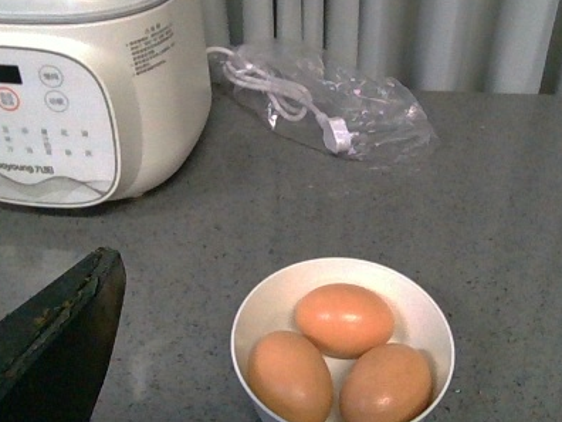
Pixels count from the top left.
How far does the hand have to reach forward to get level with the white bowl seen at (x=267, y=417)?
9.3cm

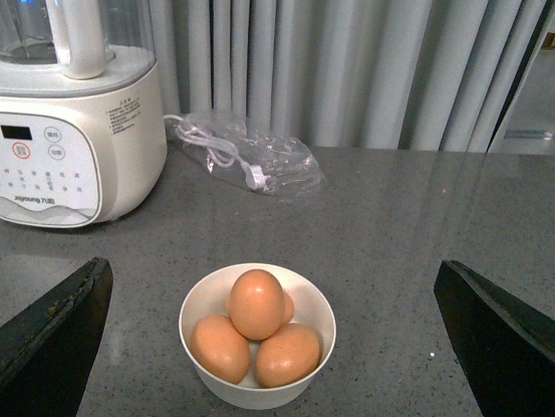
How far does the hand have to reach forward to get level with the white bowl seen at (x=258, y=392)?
8.0cm

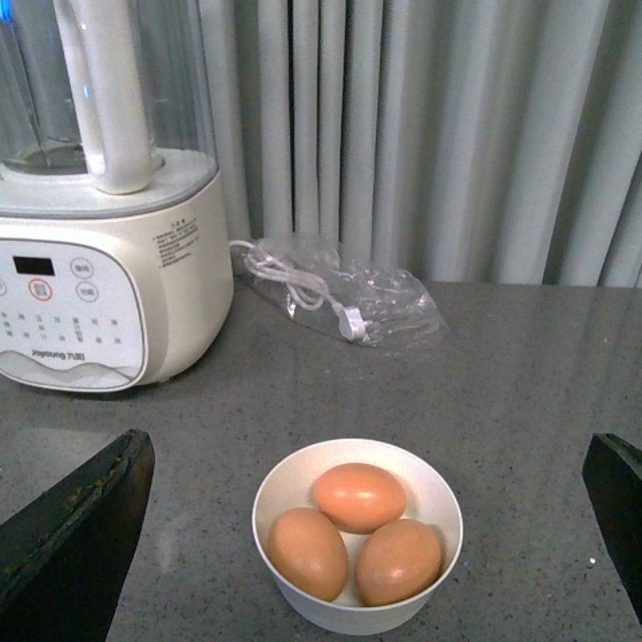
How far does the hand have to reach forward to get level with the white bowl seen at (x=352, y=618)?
8.2cm

